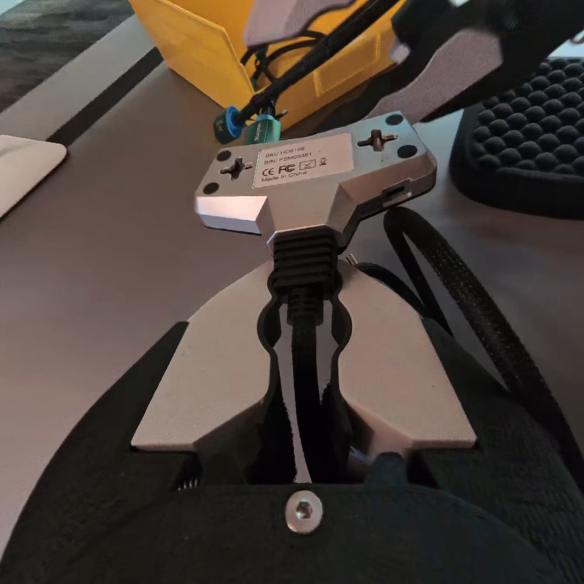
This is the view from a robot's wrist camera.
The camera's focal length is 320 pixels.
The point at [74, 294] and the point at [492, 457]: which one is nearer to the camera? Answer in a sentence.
In this photo, of the point at [74, 294] and the point at [492, 457], the one closer to the camera is the point at [492, 457].

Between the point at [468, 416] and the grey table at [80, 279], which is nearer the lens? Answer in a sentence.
Depth-wise, of the grey table at [80, 279] and the point at [468, 416], the nearer is the point at [468, 416].

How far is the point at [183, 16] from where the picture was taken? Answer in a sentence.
The point at [183, 16] has a depth from the camera of 28.1 cm.

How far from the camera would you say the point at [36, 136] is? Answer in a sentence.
The point at [36, 136] lies at roughly 43.3 cm from the camera.

